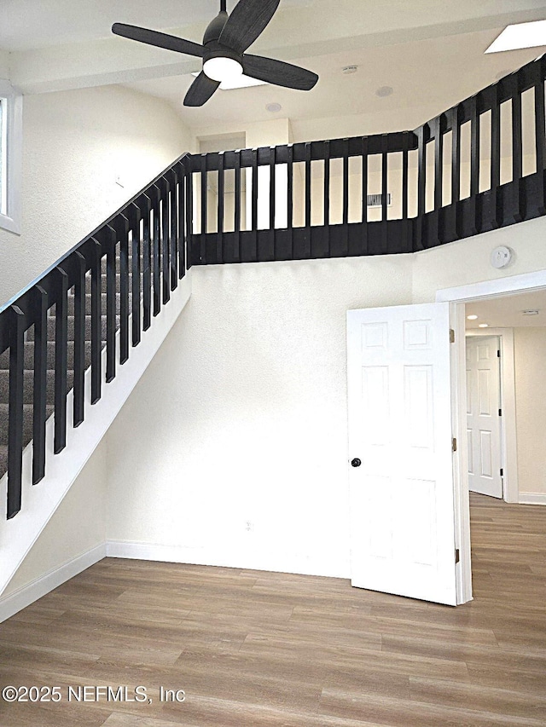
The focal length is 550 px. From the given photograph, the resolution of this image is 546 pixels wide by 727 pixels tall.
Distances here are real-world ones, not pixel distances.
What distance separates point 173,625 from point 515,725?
196cm

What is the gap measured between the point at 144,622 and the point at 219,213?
3.09 m

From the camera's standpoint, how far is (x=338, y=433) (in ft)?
14.0

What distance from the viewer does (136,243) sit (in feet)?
10.7

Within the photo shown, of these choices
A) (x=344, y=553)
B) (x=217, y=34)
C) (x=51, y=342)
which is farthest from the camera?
(x=344, y=553)

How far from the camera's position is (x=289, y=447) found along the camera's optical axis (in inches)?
171

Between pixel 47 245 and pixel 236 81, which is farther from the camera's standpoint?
pixel 47 245

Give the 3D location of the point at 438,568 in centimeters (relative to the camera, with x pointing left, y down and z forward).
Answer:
(-113, 140, 374)

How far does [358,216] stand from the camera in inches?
300

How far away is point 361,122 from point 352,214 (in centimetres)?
138

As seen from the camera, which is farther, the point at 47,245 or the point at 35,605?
the point at 47,245

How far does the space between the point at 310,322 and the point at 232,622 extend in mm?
2215

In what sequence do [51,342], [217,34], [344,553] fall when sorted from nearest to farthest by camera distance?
[217,34] < [51,342] < [344,553]

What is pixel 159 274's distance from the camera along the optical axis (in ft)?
12.6

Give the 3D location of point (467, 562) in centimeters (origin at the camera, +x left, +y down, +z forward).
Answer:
(-134, 138, 380)

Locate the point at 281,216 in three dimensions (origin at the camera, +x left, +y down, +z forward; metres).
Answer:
(-0.10, -1.77, 6.58)

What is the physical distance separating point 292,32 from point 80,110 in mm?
2261

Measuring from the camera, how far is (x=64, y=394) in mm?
2551

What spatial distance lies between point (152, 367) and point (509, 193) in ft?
9.82

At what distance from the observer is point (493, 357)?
7199 mm

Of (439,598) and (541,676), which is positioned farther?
(439,598)

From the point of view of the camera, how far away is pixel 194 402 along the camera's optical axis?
4559 millimetres

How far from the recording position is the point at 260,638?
3242 mm
